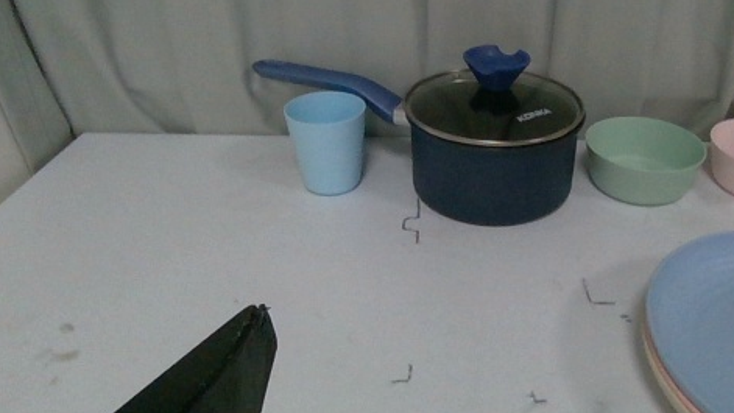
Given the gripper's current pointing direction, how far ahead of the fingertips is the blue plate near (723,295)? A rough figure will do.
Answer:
29 cm
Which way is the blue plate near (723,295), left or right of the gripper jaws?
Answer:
Right
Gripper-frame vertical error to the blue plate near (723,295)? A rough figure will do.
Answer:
Down: 24 cm
